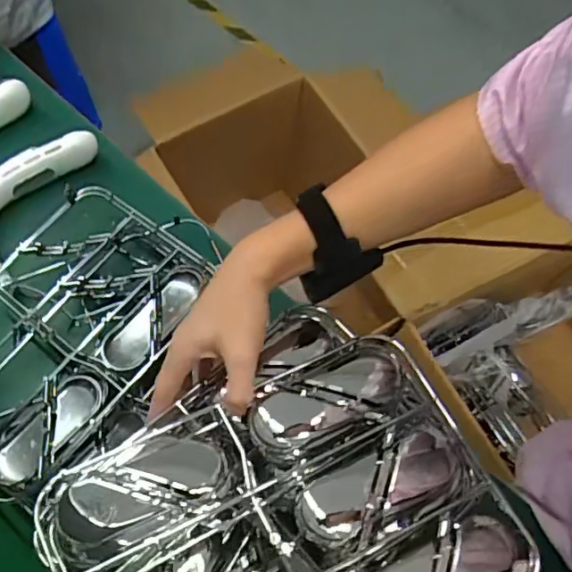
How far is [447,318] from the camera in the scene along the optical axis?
1.277 meters

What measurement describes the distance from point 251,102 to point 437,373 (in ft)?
2.502

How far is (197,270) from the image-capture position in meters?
0.637

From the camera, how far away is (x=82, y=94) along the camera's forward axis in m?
1.633

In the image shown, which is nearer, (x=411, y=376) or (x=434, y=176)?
(x=434, y=176)

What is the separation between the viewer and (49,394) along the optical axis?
55.8cm

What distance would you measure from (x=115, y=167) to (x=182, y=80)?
0.573m

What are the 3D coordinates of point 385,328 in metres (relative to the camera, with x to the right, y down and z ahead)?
(0.189, 0.097, 1.138)

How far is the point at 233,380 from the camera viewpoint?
419 millimetres

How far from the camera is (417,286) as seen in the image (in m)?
1.117

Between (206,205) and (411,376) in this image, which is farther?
(206,205)

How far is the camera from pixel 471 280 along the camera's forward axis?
1156mm

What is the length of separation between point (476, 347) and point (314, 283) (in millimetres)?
814

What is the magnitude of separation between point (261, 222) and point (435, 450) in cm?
140.9

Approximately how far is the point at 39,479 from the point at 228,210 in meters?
1.264

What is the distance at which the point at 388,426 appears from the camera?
0.449 meters

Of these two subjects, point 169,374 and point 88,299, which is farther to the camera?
point 88,299

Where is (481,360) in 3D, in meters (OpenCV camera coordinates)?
(0.381, 0.162, 1.151)

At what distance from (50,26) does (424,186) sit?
4.597 feet

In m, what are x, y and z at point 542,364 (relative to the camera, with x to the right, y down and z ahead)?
(0.835, 0.284, 1.941)

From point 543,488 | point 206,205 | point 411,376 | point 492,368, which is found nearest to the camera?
point 411,376

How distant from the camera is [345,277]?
493 millimetres

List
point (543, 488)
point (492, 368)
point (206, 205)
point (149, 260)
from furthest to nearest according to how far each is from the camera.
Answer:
point (206, 205) → point (492, 368) → point (149, 260) → point (543, 488)
